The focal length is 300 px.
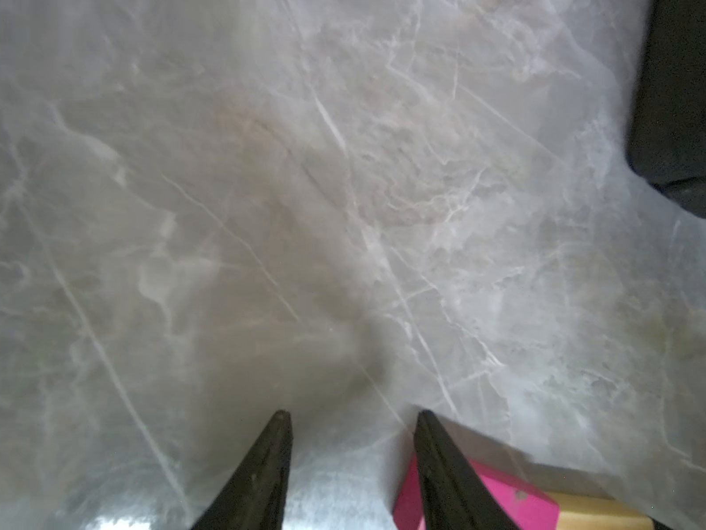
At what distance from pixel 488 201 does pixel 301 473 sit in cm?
12.5

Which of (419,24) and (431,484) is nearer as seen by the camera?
(431,484)

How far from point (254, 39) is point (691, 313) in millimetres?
262

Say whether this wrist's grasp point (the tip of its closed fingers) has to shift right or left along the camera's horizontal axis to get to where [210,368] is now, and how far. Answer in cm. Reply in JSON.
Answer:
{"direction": "left", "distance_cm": 4.5}

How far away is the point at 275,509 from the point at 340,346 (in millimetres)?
47

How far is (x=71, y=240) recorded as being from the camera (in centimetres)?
8.6

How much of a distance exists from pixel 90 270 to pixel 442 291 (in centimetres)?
12.0

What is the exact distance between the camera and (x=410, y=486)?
109 mm

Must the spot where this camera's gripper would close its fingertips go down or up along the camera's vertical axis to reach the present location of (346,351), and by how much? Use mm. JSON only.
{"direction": "up", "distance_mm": 20}

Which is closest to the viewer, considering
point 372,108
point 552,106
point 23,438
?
point 23,438

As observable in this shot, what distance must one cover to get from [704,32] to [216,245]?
0.241 m

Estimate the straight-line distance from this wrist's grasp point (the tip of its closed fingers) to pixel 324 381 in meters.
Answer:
0.018

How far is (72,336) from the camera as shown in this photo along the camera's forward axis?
8.4 cm

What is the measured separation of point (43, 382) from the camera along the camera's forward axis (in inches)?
3.23

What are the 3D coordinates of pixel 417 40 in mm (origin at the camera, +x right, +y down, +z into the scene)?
(28, -90, 126)

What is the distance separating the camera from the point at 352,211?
11.3 centimetres

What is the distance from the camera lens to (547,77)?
149 mm

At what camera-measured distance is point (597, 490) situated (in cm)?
14.2

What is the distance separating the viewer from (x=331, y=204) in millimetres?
110

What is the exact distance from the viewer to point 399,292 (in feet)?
0.383

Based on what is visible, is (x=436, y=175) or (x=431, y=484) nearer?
(x=431, y=484)

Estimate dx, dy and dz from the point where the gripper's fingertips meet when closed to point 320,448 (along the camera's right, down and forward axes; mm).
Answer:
(-11, 10, 8)

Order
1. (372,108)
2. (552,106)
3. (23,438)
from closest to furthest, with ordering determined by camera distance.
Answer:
1. (23,438)
2. (372,108)
3. (552,106)

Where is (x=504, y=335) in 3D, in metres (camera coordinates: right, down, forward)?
(0.067, 0.029, 0.131)

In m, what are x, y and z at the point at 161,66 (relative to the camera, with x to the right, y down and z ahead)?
(-0.062, -0.060, 0.095)

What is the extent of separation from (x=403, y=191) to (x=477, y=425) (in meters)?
0.095
